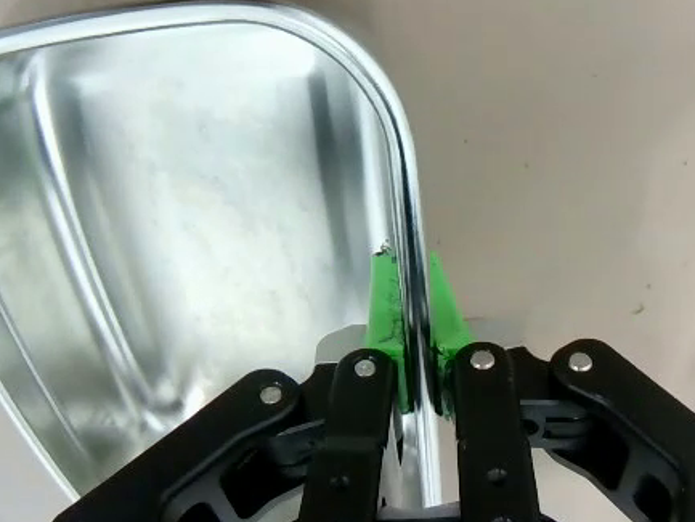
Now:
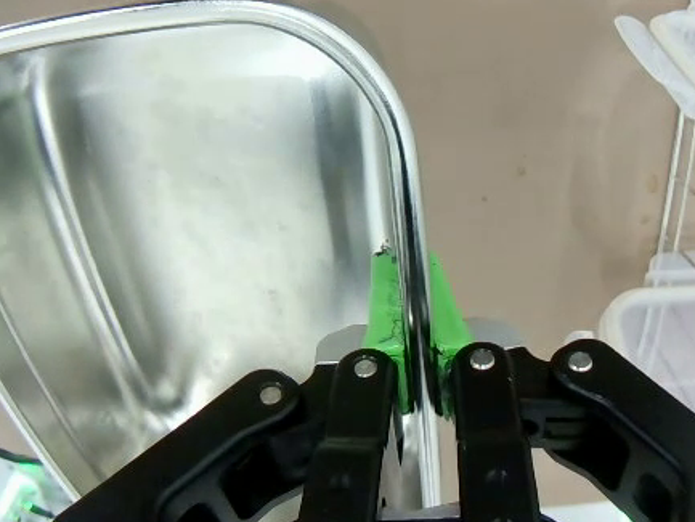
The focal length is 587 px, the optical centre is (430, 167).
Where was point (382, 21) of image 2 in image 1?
[436, 50]
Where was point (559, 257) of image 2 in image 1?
hidden
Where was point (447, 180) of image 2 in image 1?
[518, 320]
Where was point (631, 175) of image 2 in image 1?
out of view
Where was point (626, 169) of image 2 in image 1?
out of view
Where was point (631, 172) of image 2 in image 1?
out of view
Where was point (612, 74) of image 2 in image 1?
out of view
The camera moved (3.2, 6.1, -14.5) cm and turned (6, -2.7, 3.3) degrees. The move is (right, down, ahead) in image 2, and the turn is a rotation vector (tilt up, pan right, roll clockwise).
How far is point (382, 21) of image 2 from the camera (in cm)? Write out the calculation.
In image 1: (436, 50)
Lens distortion: small
Corrected for the turn = (436, 50) rotated by (-6, 2.7, -3.3) degrees = (459, 112)
Parallax in y = 112 - 21 = 91 px
Pixels from centre = 112 - 167 = -55 px
Depth = (focal length * move down - pixels from centre * move ahead) / parallax = (587 * 6.1 - (-55) * (-14.5)) / 91 = (3580.7 - 797.5) / 91 = 2783.2 / 91 = 30.6 cm
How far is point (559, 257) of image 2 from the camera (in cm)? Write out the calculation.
In image 1: hidden, so can't triangulate
Estimated depth: about 34.1 cm
